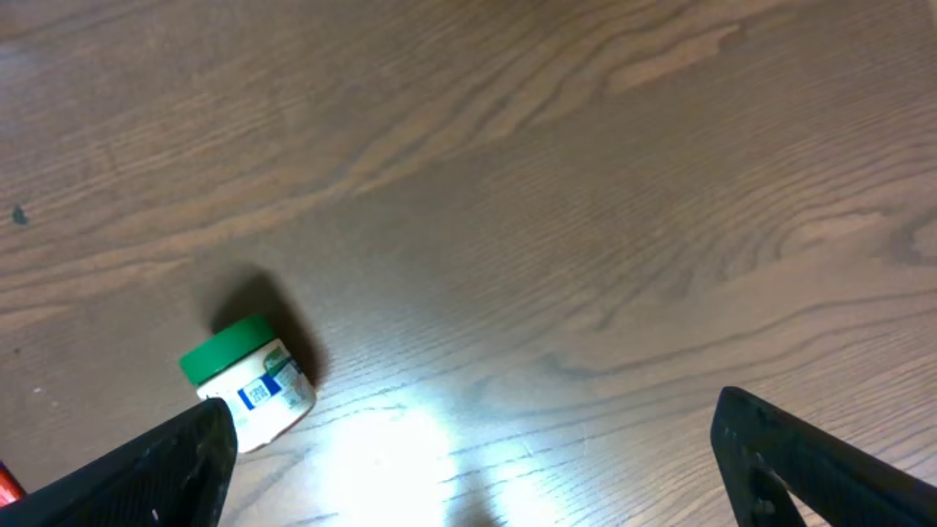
Measured along the approach axis, the fingertips are short of the green lid by 19.9 cm.
To bring the tool in line with the green lid, nudge it left.
